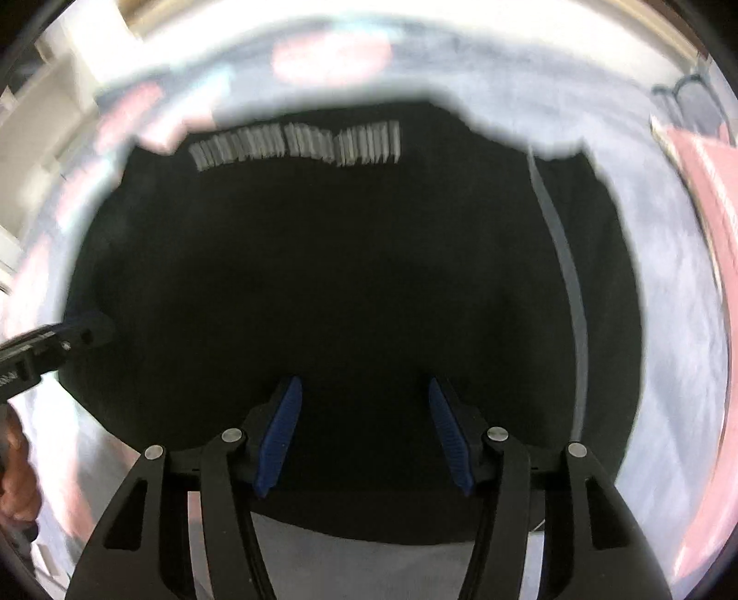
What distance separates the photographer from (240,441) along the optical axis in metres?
0.072

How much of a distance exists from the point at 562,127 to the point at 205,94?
55.4cm

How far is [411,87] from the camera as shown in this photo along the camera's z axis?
0.282m

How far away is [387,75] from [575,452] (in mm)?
435

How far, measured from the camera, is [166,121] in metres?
0.330

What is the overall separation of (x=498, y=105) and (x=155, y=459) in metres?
0.415

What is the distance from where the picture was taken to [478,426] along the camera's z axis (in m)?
0.082

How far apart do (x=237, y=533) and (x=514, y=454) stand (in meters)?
0.074

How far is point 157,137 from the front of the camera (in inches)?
12.41

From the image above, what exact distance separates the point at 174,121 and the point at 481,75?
49.0cm

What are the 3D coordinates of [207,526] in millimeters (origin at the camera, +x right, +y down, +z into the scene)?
(-35, 48, 40)

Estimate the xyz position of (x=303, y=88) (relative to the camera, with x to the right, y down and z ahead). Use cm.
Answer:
(-9.0, -30.6, 30.4)

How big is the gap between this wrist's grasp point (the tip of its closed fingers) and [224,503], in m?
0.089

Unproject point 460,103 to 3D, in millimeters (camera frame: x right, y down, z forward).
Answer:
(110, -241, 260)

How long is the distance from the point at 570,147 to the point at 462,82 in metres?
0.161

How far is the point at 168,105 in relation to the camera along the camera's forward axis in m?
0.362

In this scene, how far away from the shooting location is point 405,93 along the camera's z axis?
28.0cm

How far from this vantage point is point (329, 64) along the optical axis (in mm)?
318

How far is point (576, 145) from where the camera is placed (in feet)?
0.750
